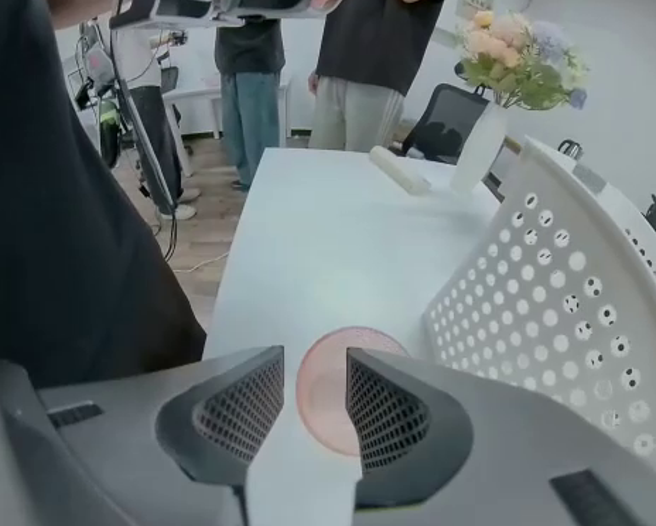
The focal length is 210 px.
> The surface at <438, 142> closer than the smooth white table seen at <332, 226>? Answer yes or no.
no
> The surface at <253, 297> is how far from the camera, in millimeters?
about 256 mm
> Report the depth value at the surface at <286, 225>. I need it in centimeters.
about 33.3 cm
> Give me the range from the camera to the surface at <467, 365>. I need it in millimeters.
about 172 mm
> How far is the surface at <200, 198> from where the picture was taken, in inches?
about 57.0 in
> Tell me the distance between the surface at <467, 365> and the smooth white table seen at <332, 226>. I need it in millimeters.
about 259 mm
